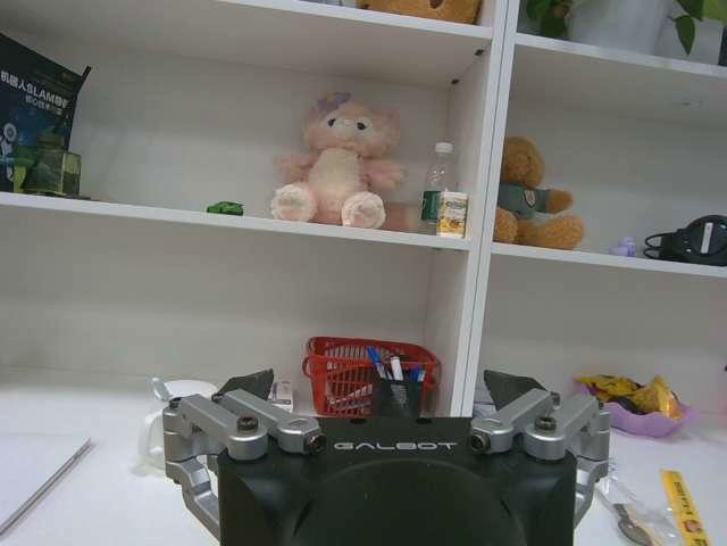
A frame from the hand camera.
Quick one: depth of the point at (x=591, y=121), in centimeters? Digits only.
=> 99.2
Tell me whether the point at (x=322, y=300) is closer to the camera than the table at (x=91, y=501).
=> no
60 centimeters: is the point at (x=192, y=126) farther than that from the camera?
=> yes
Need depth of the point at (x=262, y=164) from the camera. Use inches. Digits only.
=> 36.9
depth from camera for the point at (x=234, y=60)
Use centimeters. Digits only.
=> 90.5
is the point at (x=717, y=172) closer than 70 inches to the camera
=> yes
